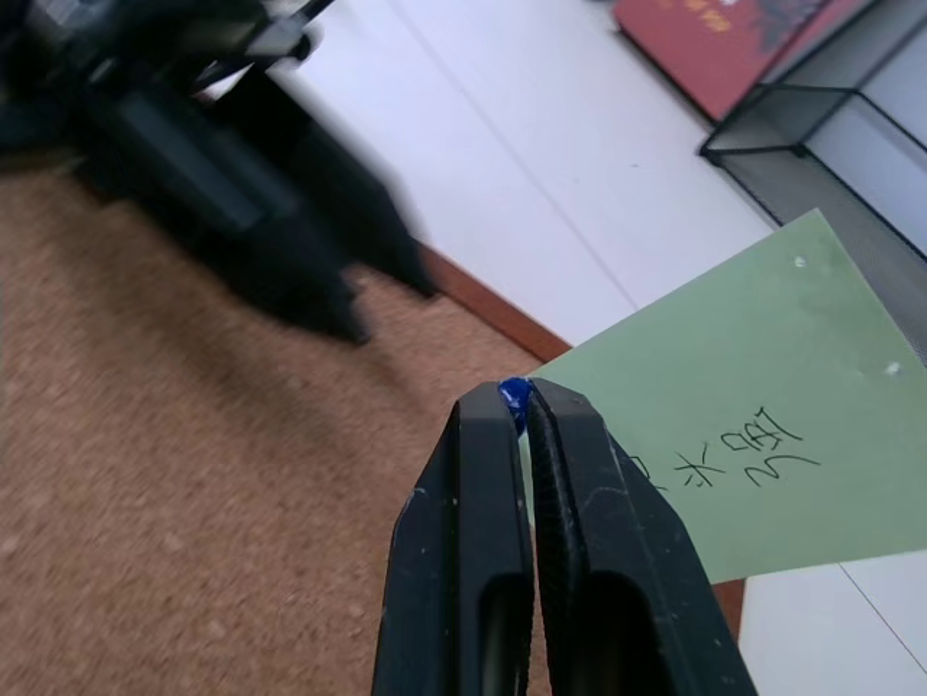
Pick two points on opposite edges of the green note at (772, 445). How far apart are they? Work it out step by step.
Physical span ~ 6.4 cm
Opposite edges: (682, 288), (839, 560)
Span in the image = sqrt((839 - 682)**2 + (560 - 288)**2) = 314 px
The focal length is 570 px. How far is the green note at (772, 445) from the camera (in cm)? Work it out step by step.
Depth = focal length * physical span / span in the image = 570 * 6.4 / 314 = 11.6 cm
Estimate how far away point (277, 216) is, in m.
0.112
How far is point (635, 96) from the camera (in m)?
0.494
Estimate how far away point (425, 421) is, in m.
0.200
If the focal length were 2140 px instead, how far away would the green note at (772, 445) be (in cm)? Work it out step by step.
Depth = focal length * physical span / span in the image = 2140 * 6.4 / 314 = 43.6 cm
